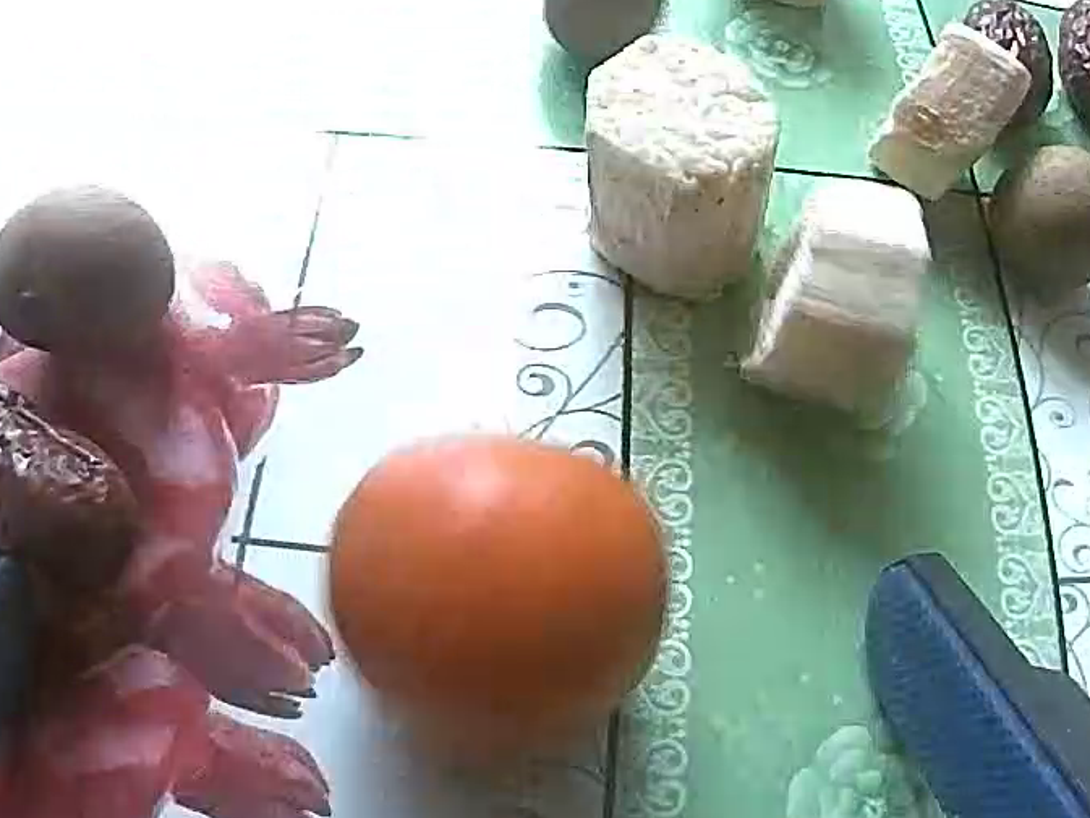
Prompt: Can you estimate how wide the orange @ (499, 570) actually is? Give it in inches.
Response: 1.3in.

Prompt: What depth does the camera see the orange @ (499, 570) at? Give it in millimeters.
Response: 85mm.

